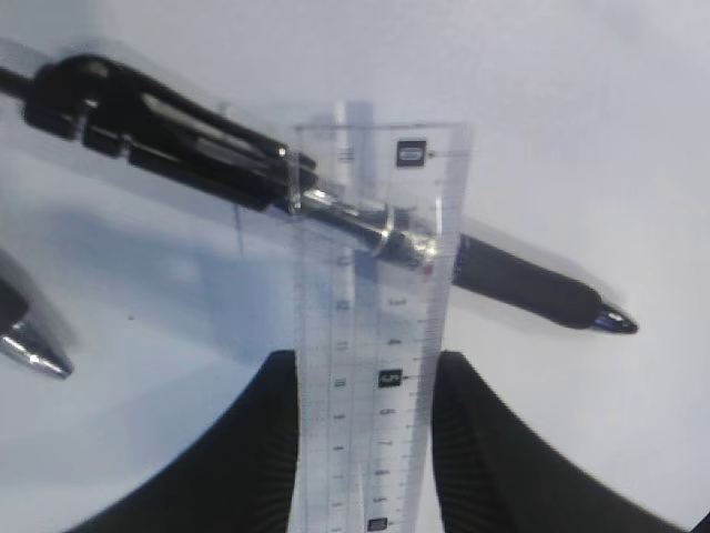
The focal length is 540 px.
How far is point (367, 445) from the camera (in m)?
0.13
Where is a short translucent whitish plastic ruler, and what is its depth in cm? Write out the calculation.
Pixel: (371, 310)
Edge pixels: (297, 327), (442, 330)
Apparent span = sqrt((442 - 297)^2 + (330 - 327)^2) = 145 px
Physical span: about 3.4 cm
Depth = focal length * physical span / apparent span = 540 * 3.4 / 145 = 12.7 cm
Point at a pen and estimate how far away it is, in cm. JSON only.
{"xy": [92, 100], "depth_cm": 9.1}
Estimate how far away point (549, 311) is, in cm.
12.7
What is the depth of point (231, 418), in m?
0.09
